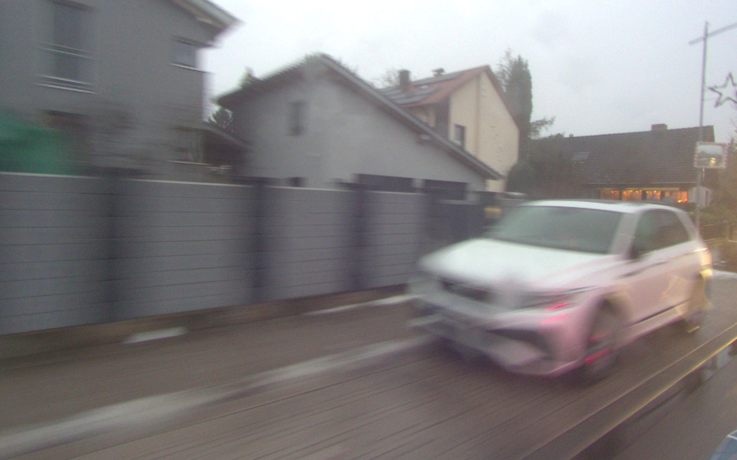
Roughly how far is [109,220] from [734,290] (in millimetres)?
10607

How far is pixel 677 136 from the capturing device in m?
33.7

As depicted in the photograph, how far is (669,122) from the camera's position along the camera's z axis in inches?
1380

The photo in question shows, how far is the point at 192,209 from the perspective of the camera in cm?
490

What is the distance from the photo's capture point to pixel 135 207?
4.52 meters

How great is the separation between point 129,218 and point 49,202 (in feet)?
2.18

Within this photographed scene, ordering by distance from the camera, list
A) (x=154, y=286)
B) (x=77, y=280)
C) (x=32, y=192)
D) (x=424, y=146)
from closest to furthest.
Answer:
1. (x=32, y=192)
2. (x=77, y=280)
3. (x=154, y=286)
4. (x=424, y=146)

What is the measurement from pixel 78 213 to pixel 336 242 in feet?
9.60

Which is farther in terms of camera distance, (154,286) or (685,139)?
(685,139)

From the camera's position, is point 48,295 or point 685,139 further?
point 685,139

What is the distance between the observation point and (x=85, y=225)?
4304mm

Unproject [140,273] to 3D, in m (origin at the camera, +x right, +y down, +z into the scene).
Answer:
(-2.29, 0.42, 4.60)

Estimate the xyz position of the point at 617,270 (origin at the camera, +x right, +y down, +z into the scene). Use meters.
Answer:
(2.29, 0.36, 4.04)

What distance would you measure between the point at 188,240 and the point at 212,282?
524 mm

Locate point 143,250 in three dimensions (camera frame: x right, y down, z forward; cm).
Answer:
(-223, 19, 452)

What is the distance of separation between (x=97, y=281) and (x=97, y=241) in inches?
14.8

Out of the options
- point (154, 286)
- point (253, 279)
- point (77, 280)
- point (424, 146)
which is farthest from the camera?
point (424, 146)

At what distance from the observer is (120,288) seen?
4.46 metres

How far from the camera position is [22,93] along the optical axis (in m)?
11.7

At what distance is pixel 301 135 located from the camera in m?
14.4

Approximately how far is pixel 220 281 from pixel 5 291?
1852 mm

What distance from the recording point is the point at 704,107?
16.7 meters
